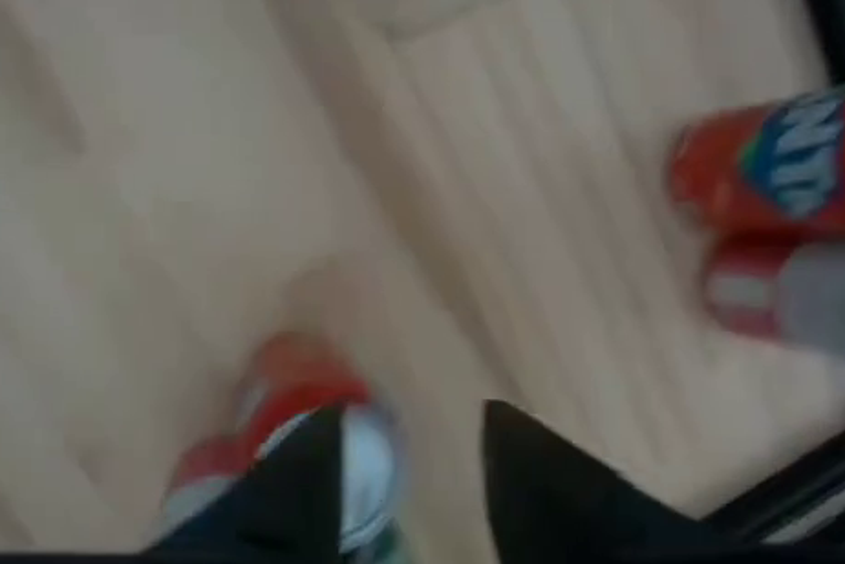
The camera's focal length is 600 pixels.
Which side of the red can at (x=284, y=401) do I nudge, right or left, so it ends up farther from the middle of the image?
right
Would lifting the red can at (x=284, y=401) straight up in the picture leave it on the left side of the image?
yes
